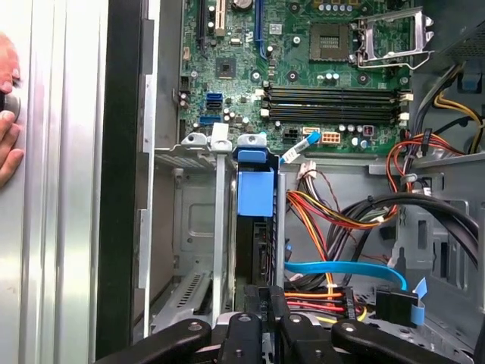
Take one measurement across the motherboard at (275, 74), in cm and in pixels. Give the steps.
True span ~ 24.5 cm
Opposite edges: (181, 73), (409, 77)
Apparent span = sqrt((409 - 181)**2 + (77 - 73)**2) = 228 px
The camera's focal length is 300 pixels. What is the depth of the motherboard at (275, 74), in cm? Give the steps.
Depth = focal length * true span / apparent span = 300 * 24.5 / 228 = 32.2 cm
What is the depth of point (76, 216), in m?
0.341
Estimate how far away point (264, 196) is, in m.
0.179
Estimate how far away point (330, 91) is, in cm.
31.4
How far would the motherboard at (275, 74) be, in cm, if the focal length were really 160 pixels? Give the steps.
Depth = focal length * true span / apparent span = 160 * 24.5 / 228 = 17.2 cm
